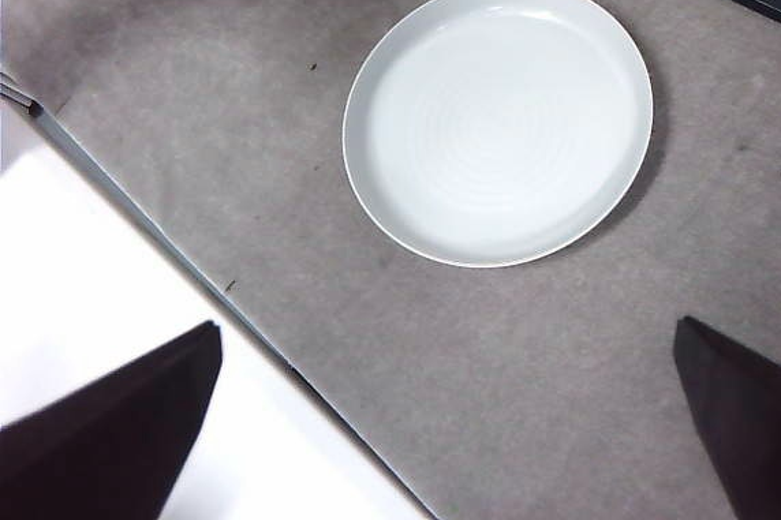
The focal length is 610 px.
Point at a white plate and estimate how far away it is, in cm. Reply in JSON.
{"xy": [499, 118], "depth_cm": 37.6}
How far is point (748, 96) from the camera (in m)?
0.34
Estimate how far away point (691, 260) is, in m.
0.33
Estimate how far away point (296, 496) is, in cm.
33.9
